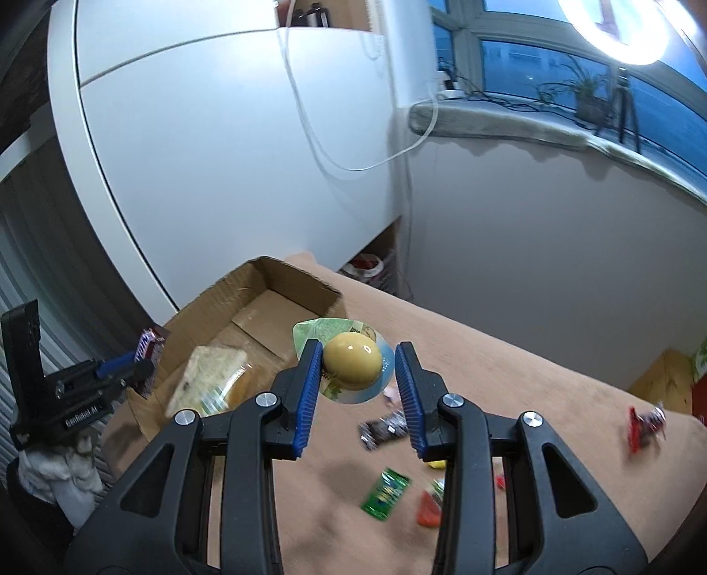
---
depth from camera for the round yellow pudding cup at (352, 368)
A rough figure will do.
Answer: About 11 cm.
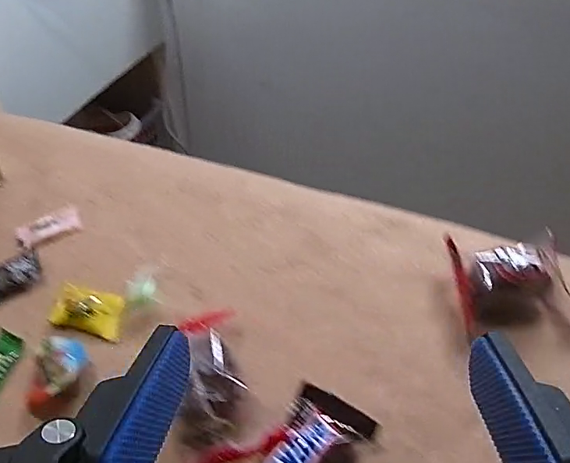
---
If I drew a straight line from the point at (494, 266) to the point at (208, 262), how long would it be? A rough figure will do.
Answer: About 16 cm.
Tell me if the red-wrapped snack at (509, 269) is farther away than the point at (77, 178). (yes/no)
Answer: No.
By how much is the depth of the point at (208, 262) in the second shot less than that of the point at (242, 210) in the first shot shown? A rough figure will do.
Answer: 9 cm.
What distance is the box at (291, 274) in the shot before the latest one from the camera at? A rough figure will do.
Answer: About 34 cm.
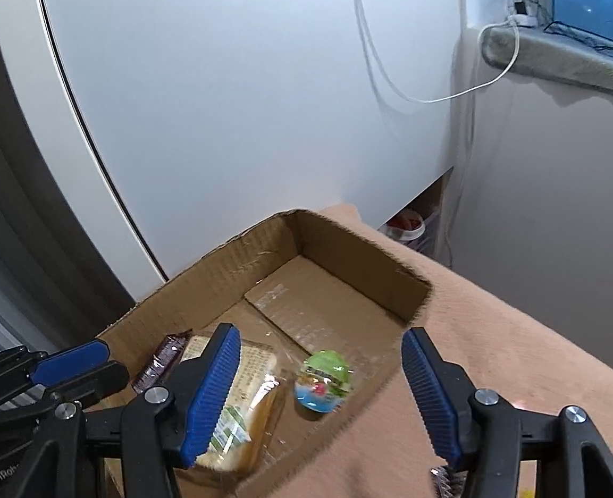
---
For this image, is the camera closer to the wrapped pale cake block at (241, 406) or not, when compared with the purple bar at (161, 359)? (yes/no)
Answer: Yes.
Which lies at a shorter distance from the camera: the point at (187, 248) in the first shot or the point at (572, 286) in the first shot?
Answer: The point at (187, 248) in the first shot.
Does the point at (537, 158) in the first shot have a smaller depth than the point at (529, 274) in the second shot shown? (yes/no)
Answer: No.
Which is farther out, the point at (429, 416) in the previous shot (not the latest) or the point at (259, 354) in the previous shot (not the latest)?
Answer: The point at (259, 354) in the previous shot (not the latest).
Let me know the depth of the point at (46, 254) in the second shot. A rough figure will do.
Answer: About 30 cm.
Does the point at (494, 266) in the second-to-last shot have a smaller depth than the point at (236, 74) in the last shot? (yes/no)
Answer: Yes.
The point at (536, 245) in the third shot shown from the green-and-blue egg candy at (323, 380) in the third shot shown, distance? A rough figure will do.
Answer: About 63 cm.
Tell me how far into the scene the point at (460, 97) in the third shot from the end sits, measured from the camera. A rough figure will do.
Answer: About 71 cm.
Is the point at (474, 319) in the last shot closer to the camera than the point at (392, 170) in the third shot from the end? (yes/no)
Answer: Yes.
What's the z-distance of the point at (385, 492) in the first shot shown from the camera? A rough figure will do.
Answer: About 18 cm.
